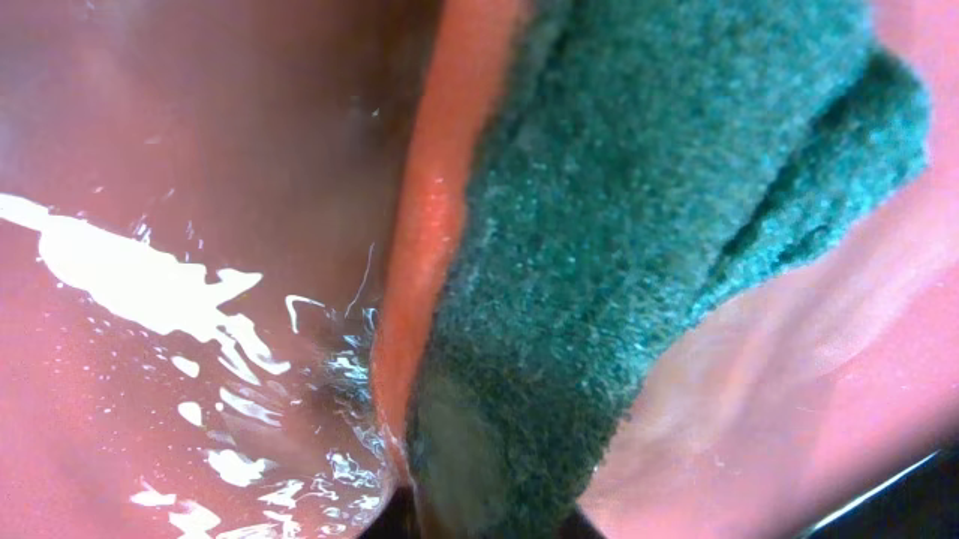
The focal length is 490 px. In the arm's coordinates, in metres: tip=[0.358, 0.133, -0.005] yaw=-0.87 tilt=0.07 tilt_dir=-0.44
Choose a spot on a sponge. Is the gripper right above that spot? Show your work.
Sponge: at (705, 132)
Where the gripper would land: (477, 443)
Offset right in the picture ≈ 0.027 m
Offset up in the picture ≈ 0.062 m
Picture right, in the arm's axes = (cos(yaw), sin(yaw)) = (cos(-0.87), sin(-0.87)) = (0.645, -0.764)
Picture up, in the arm's axes = (-sin(yaw), cos(yaw)) = (0.764, 0.645)
Move = offset right · picture right + offset up · picture up = 0.027 · (0.645, -0.764) + 0.062 · (0.764, 0.645) = (0.065, 0.019) m
Target = tip + move = (0.358, 0.133) + (0.065, 0.019) = (0.423, 0.152) m
Length of the move = √(0.065² + 0.019²) = 0.068 m
Lined up (within 0.02 m)? 0.068 ≥ 0.02, so no
